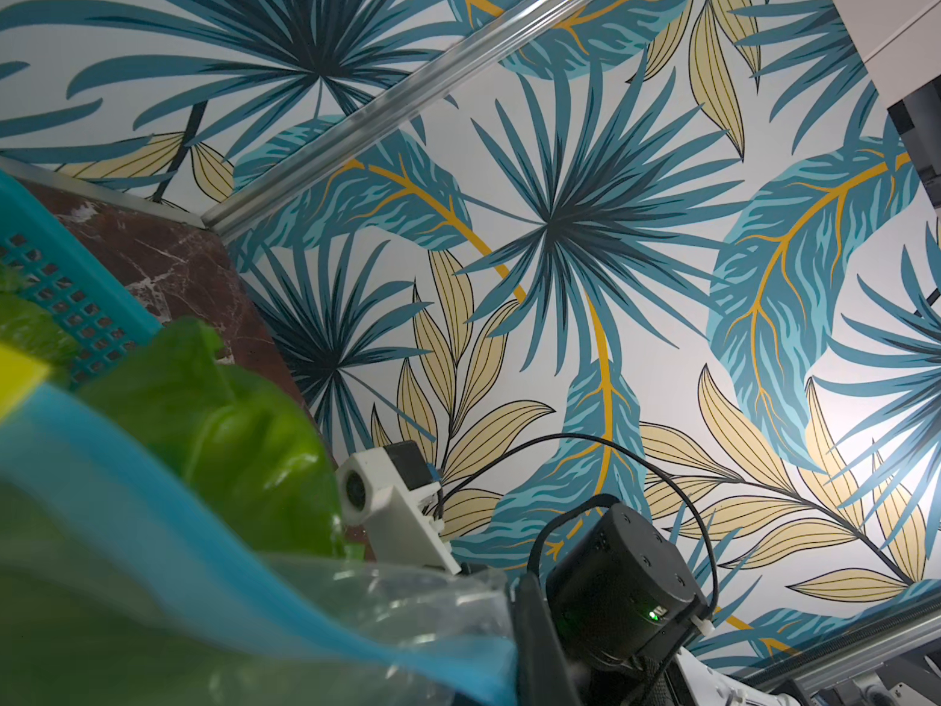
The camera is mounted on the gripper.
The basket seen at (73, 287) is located 382mm from the end effector's fingertips.
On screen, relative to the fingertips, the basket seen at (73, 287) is higher.
